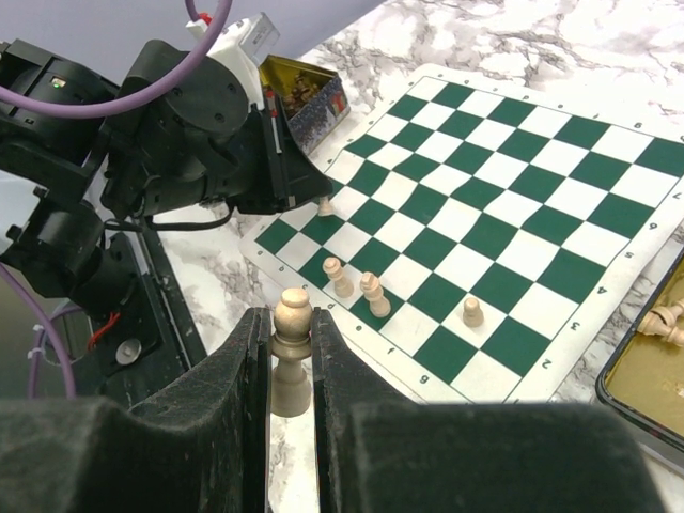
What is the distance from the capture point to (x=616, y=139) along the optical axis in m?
0.44

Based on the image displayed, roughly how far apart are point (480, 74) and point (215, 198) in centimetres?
36.3

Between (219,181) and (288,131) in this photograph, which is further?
(288,131)

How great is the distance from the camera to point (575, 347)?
349 millimetres

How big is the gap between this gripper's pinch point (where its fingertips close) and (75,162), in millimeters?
221

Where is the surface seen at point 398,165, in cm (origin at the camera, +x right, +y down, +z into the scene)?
(5.9, -9.8, 50.2)

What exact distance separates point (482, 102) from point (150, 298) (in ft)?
1.40

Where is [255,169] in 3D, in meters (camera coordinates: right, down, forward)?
(-0.070, -0.071, 0.373)

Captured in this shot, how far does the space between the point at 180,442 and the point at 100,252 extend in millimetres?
486

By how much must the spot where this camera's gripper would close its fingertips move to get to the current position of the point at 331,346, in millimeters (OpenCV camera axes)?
(13, 1, -42)

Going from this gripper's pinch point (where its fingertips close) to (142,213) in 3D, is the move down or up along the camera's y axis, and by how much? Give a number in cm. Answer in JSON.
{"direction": "up", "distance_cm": 5.0}

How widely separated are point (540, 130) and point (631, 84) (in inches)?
3.91

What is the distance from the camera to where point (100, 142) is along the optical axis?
28.2cm

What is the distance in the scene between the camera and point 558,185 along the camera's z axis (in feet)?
1.42

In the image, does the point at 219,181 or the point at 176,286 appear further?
the point at 176,286

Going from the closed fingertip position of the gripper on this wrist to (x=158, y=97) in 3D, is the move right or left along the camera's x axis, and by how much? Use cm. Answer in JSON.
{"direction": "left", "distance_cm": 8.7}

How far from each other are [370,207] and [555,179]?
6.84 inches

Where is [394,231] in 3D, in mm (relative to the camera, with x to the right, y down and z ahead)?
(50, -24, 458)

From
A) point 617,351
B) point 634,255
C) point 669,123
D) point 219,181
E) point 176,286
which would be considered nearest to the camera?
point 617,351

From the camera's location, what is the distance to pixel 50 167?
10.93 inches

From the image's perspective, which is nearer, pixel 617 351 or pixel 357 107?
pixel 617 351

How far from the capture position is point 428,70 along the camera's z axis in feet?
1.92

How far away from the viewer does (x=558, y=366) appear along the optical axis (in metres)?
0.34

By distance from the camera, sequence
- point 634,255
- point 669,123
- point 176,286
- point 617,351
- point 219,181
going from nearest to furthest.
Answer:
1. point 617,351
2. point 219,181
3. point 634,255
4. point 669,123
5. point 176,286

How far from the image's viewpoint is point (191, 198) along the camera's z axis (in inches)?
13.07

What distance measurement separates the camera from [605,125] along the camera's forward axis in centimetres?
45.5

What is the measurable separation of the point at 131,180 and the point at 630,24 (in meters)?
0.55
